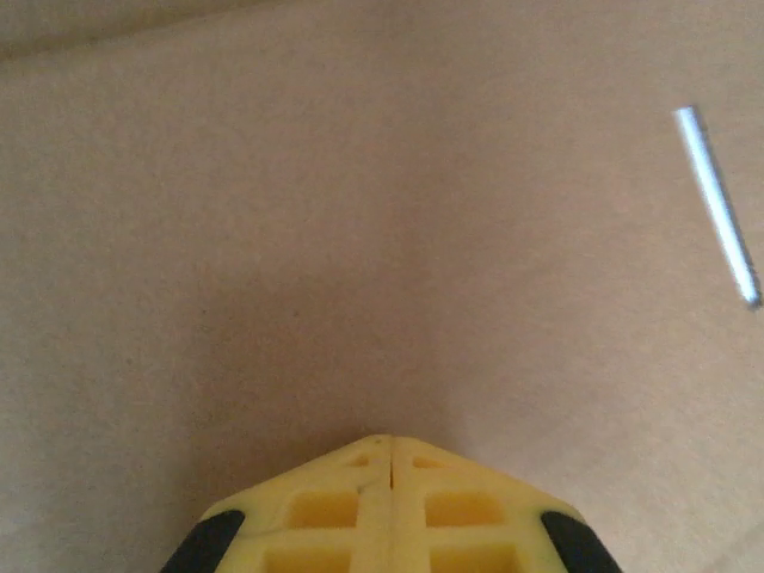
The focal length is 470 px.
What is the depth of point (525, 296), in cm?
11.2
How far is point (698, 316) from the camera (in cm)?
12.7
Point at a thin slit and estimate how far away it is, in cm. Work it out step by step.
Position in the image: (718, 202)
Opposite edges: (683, 107), (754, 308)
Apparent size = √((754 - 683)² + (308 - 107)²) = 213 px
True size ≈ 6.0 cm
Distance from the camera = focal length · true size / apparent size = 470 · 6.0 / 213 = 13.2 cm
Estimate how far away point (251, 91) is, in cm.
9.5
